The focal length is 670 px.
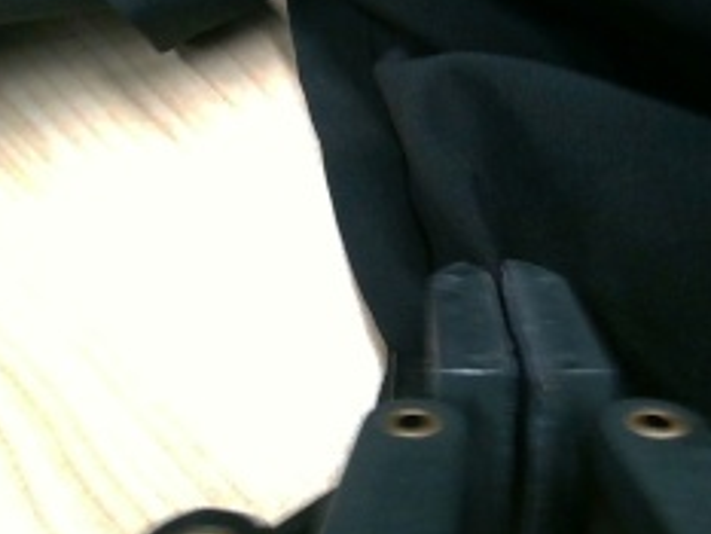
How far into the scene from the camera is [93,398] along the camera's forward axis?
12.6 centimetres

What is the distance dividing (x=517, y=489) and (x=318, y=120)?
79 millimetres

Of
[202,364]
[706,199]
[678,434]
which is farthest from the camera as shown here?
[202,364]

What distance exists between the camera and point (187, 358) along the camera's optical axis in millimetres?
127

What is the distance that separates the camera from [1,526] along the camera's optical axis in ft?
0.382

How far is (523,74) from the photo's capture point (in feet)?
0.343

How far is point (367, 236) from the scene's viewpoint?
0.373ft

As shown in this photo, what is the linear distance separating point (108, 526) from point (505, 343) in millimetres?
76

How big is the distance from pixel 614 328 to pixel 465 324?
2.6 cm

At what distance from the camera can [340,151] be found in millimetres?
124

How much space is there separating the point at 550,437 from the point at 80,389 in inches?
3.50

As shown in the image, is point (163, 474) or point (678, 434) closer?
point (678, 434)

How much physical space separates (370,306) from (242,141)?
2.27 inches

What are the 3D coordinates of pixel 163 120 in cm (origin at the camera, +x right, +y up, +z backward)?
(-4.2, 3.3, -15.4)

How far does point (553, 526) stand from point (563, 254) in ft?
0.135

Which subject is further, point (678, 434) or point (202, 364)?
point (202, 364)

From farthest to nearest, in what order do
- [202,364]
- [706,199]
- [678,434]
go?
[202,364], [706,199], [678,434]

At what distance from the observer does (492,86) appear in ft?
0.351

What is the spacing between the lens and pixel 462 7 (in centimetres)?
12.5

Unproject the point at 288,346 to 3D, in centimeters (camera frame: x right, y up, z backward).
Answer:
(-1.2, -1.4, -12.3)

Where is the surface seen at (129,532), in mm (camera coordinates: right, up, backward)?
(-37, -44, -113)

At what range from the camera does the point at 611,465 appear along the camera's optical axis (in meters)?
0.063

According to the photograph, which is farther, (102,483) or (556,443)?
(102,483)
